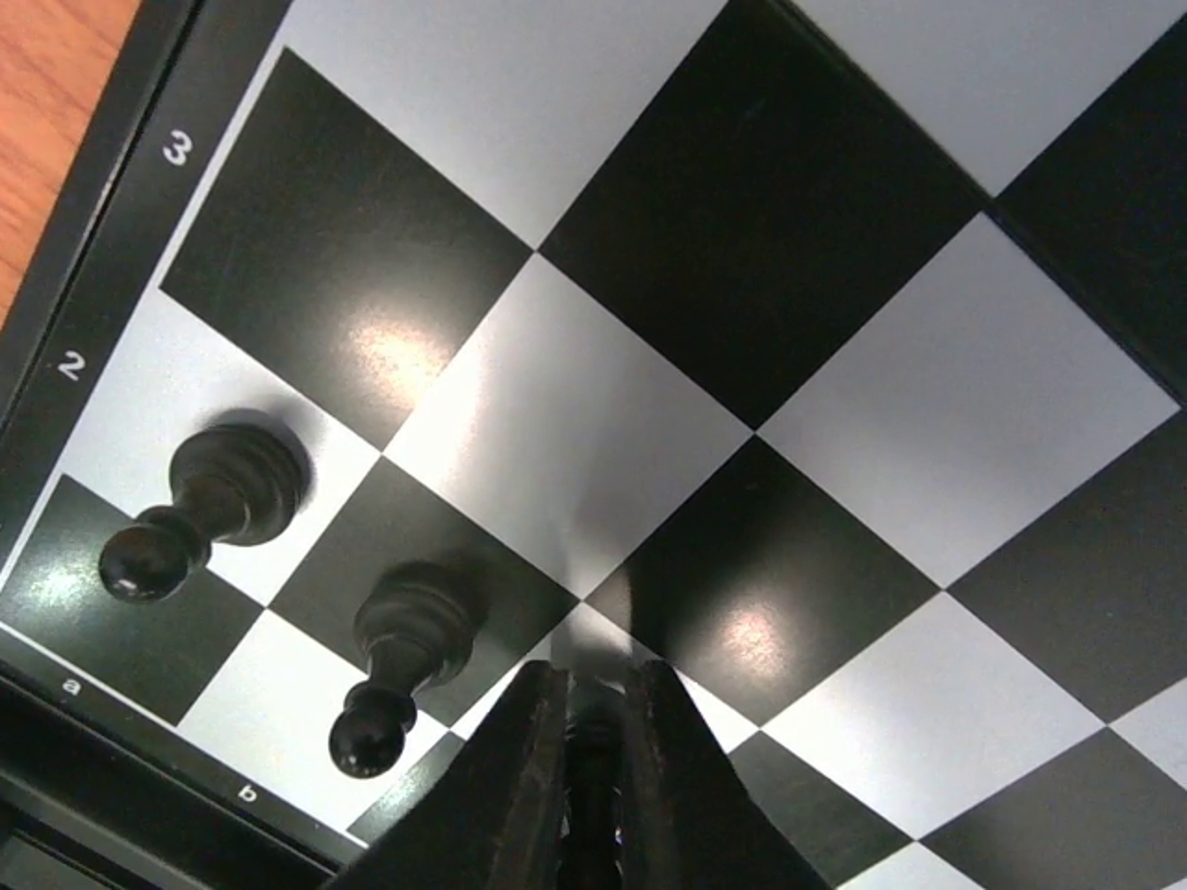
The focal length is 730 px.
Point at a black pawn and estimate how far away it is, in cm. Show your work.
Position in the image: (236, 481)
Opposite edges: (98, 560), (297, 451)
Span in pixels = √((297 - 98)² + (560 - 451)²) = 227 px
Real span ≈ 2.4 cm
Depth = focal length · real span / span in pixels = 730 · 2.4 / 227 = 7.7 cm
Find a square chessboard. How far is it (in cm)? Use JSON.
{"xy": [755, 323], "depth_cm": 7.8}
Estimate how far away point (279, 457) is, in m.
0.09
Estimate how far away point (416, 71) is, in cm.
7.1
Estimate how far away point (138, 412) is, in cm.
9.0
